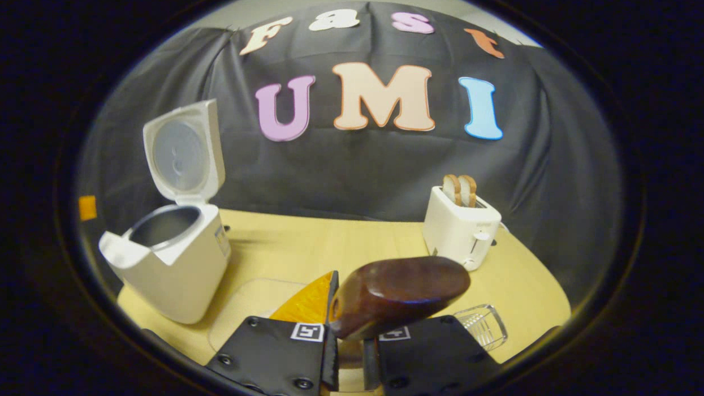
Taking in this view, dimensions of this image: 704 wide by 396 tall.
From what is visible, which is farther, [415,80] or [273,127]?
[273,127]

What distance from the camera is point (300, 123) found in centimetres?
61.7

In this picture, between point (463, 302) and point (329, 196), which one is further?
point (329, 196)

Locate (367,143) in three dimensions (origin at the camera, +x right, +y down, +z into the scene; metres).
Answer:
(0.055, -0.218, 0.618)

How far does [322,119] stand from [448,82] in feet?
1.723

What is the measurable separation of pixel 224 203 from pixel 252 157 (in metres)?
0.351

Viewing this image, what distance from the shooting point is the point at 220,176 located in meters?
0.301

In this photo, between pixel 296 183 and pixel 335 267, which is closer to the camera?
pixel 335 267

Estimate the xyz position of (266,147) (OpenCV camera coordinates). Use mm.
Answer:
(-355, -240, 665)

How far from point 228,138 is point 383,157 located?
708 millimetres

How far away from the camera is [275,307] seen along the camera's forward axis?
25.2 centimetres

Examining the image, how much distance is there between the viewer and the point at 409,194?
0.655 m

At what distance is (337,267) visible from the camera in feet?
1.237

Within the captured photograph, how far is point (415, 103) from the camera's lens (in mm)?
543

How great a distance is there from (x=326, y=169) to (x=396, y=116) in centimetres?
34.1

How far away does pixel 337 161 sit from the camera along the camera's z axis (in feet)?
2.139

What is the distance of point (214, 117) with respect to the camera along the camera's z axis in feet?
0.812

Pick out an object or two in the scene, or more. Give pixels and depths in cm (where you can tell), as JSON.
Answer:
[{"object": "cooker", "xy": [175, 270]}, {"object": "wooden spoon", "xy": [401, 289], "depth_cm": 4.4}, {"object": "wire chopstick holder", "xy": [485, 325]}, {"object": "wooden table", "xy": [328, 241], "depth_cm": 48.0}, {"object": "white toaster", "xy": [461, 227], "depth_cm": 30.2}, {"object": "clear flat mat", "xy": [243, 309]}]
